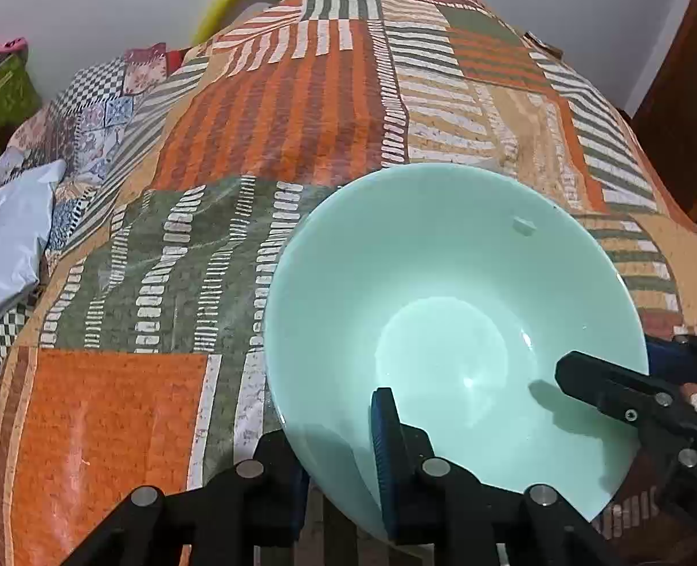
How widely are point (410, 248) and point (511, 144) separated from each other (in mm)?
197

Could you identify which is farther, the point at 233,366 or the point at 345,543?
the point at 233,366

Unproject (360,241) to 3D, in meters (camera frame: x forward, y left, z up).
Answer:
(0.135, -0.005, 0.016)

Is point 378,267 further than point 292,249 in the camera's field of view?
Yes

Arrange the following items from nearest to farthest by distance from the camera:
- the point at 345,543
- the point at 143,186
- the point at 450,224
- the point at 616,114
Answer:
the point at 345,543 < the point at 450,224 < the point at 143,186 < the point at 616,114

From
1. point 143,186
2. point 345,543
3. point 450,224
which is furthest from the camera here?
point 143,186

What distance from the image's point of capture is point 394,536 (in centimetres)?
6.1

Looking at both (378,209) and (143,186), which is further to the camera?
(143,186)

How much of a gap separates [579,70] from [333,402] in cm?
215.5

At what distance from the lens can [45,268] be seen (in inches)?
14.06

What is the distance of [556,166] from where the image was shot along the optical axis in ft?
0.862

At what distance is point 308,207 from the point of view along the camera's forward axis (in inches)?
8.02

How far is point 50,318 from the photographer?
15.2cm

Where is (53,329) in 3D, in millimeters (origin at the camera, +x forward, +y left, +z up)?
(149, 170, -22)

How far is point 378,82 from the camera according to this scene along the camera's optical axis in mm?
274

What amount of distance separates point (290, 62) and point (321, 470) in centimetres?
34.0

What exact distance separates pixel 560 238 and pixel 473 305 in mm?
52

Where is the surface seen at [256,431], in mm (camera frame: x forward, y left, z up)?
(129, 37, -59)

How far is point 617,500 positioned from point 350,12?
0.523m

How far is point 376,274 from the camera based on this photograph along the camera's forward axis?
14.4cm

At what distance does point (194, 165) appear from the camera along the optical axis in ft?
0.717

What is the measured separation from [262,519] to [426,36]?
45.4 cm

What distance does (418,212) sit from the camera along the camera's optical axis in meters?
0.144
